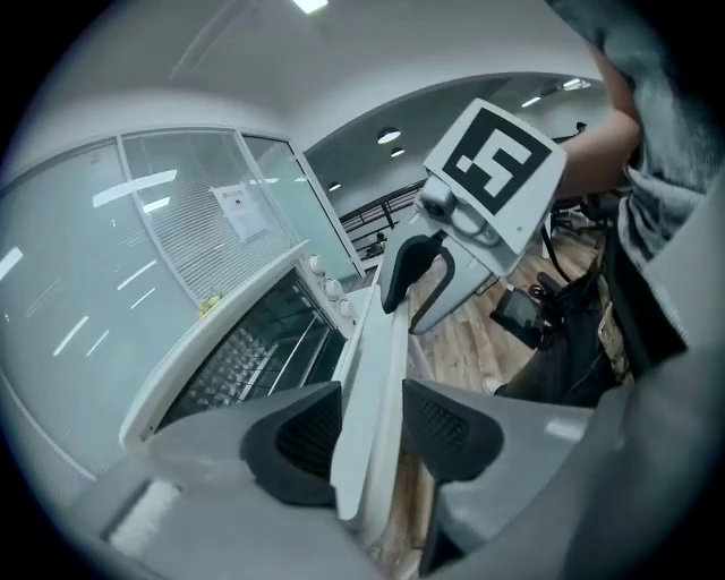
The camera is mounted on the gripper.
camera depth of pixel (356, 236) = 2760 millimetres
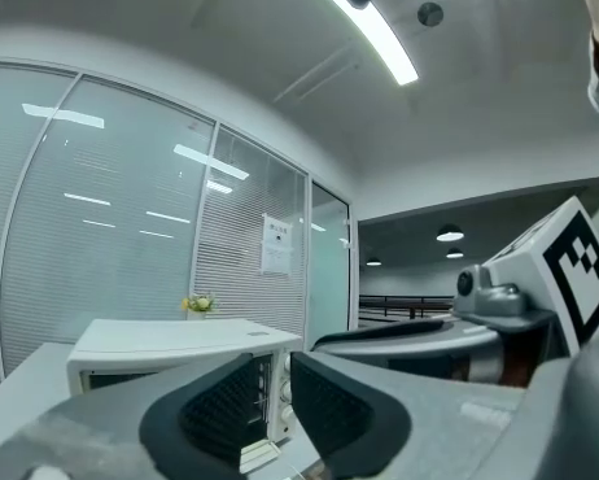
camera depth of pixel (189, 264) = 1058 millimetres
